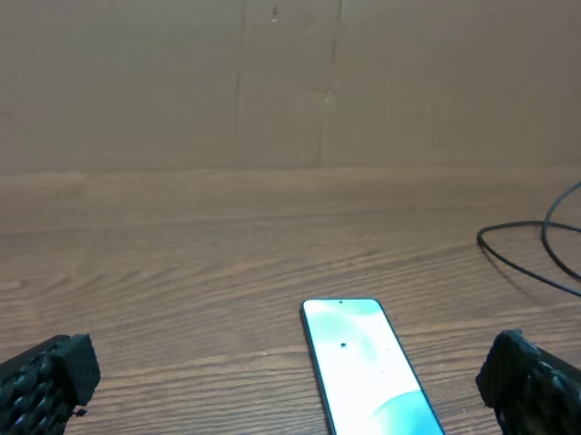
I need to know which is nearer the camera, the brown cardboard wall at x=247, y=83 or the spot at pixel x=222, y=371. spot at pixel x=222, y=371
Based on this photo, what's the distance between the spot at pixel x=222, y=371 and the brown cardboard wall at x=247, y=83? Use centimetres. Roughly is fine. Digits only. 42
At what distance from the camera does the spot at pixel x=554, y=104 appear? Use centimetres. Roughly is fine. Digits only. 77
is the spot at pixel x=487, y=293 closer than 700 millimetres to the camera yes
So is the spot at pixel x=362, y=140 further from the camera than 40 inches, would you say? no
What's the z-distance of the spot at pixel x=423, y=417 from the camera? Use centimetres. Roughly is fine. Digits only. 27
